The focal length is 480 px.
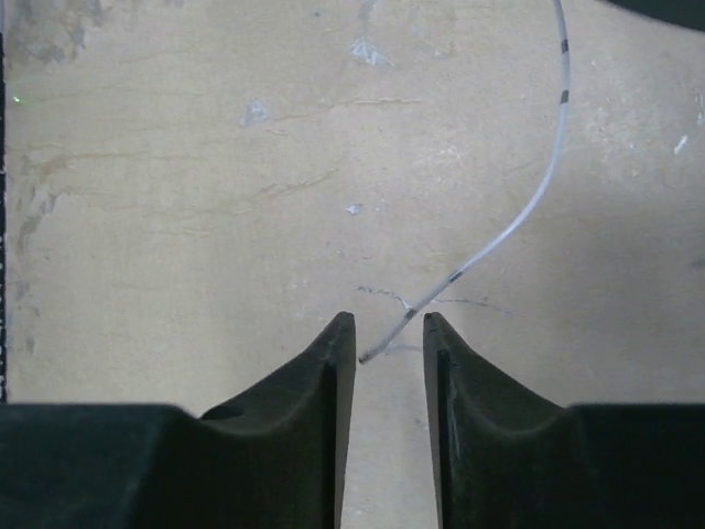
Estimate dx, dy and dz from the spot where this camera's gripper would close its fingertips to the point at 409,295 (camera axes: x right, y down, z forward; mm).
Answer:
(15, -3, 74)

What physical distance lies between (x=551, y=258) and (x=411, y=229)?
2.59 inches

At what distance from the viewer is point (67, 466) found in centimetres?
3.4

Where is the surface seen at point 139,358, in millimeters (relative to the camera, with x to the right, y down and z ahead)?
(-114, 51, 266)

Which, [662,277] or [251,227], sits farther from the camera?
[251,227]

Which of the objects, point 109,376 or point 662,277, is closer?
point 662,277

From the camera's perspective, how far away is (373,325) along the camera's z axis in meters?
0.226

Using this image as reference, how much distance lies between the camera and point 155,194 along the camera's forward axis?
284mm

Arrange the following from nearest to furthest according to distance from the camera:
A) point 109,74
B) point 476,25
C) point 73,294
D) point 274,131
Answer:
point 476,25, point 274,131, point 73,294, point 109,74

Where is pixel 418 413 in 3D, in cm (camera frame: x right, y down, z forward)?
(3.0, 6.7, 21.1)

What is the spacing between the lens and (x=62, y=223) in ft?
0.996

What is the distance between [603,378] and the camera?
0.620 feet

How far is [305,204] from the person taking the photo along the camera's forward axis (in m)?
0.251

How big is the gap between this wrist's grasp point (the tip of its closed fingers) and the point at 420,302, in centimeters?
7.5

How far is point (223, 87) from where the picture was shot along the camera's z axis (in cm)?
28.4

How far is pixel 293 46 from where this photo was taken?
274 mm

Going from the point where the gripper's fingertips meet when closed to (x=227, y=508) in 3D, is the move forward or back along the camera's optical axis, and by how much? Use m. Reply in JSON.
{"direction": "back", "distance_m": 0.101}

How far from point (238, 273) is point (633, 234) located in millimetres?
191

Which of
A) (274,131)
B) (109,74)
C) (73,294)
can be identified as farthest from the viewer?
(109,74)

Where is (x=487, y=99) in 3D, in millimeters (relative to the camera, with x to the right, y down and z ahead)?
(66, -80, 229)

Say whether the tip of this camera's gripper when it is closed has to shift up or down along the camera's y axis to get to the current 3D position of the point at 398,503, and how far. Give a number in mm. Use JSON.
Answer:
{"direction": "down", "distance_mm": 87}

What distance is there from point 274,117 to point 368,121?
0.055 meters

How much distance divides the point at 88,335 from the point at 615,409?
0.299 metres

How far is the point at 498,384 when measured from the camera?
0.088 m

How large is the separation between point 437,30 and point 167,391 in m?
0.234

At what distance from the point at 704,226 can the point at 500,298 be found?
0.089 m

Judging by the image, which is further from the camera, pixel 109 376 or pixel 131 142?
pixel 131 142
